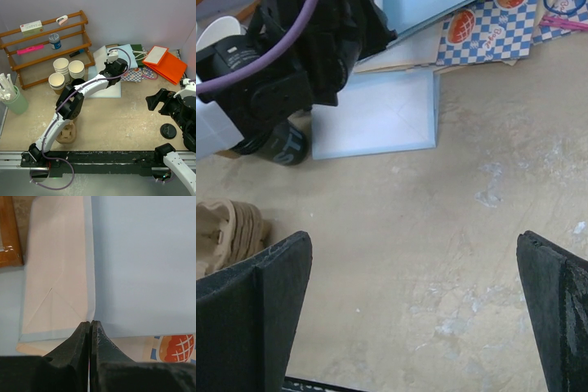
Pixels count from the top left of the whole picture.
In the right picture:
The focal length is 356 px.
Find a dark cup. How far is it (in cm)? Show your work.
Position in the image: (283, 145)
Opposite edges: (274, 162), (299, 130)
Span in pixels = √((299 - 274)² + (162 - 130)²) = 41 px
Real span ≈ 6.2 cm
Distance = focal length · real span / span in pixels = 356 · 6.2 / 41 = 53.8 cm
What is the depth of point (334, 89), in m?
0.344
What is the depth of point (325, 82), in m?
0.334
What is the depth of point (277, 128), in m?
0.498
